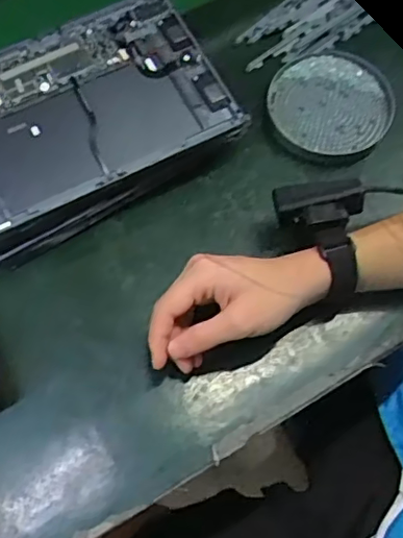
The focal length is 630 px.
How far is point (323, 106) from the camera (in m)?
0.621
